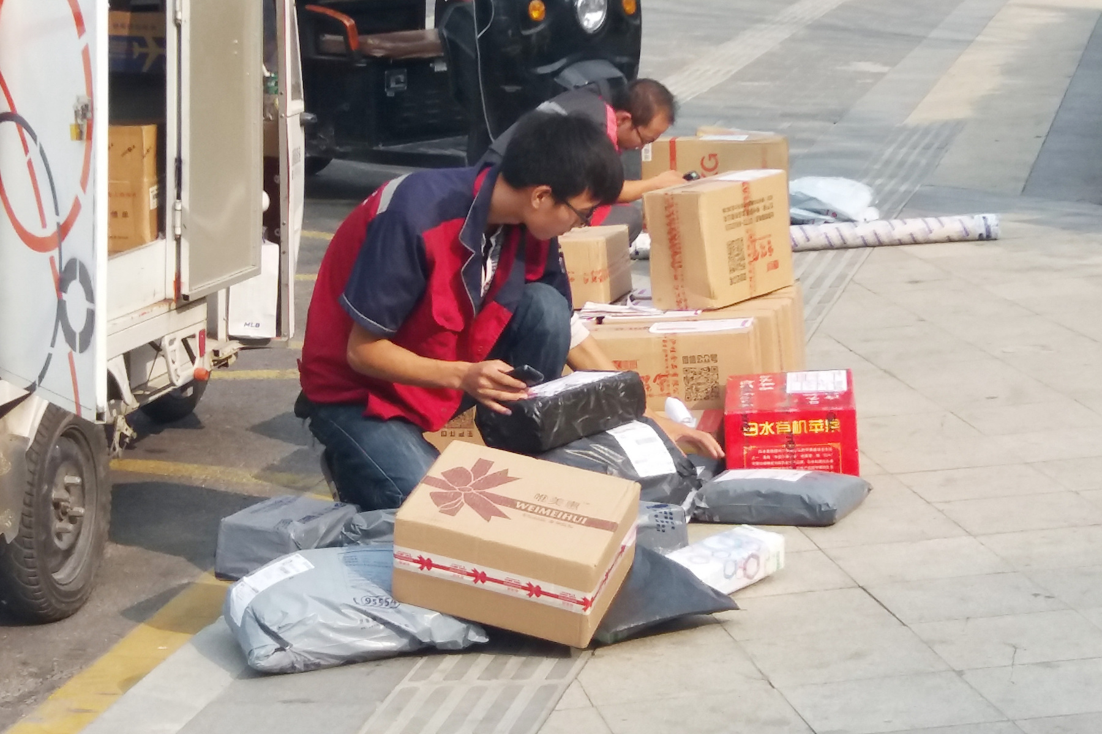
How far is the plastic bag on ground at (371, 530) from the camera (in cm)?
711.9
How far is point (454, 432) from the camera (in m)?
8.443
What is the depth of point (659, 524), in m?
7.214
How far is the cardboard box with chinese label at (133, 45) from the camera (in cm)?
994.3
